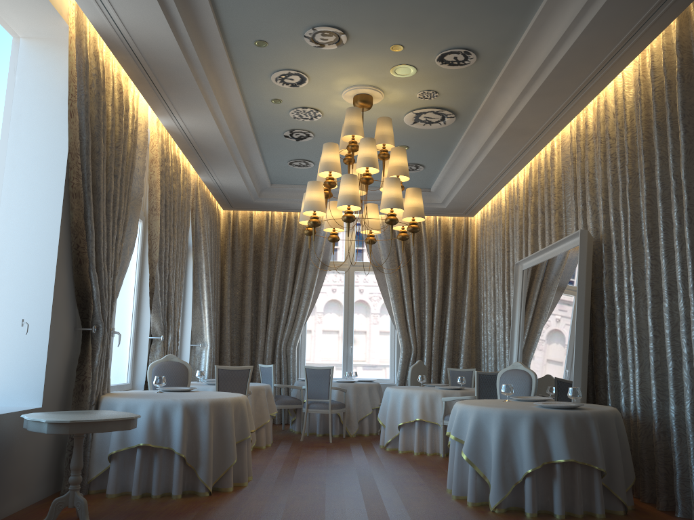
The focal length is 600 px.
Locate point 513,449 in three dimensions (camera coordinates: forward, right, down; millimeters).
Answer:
(5027, 1392, 1590)

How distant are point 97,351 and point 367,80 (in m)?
4.02

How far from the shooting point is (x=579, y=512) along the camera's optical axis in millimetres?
4821

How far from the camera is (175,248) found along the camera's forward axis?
27.2ft

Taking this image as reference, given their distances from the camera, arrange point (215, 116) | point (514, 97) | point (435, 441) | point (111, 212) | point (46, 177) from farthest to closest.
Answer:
point (435, 441)
point (215, 116)
point (514, 97)
point (111, 212)
point (46, 177)

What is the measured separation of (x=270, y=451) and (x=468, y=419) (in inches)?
134

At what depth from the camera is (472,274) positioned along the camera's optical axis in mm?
11727

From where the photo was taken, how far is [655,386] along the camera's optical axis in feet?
17.2

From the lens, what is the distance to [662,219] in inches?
208

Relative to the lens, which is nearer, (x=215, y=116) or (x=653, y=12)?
(x=653, y=12)

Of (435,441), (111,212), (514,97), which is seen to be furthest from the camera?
(435,441)

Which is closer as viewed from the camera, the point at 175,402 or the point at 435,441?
the point at 175,402

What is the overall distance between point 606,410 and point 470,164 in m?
4.68

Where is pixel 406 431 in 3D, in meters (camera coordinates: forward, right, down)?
(8.08, 0.80, 2.31)

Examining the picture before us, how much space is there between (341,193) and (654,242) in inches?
118

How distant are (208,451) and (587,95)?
5.26m

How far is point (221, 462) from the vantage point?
217 inches

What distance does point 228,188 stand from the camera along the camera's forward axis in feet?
33.7

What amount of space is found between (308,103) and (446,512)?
16.1ft

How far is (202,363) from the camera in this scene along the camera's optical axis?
33.7 ft

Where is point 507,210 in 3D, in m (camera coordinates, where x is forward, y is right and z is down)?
(10.01, 2.67, -0.82)

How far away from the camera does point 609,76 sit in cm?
599
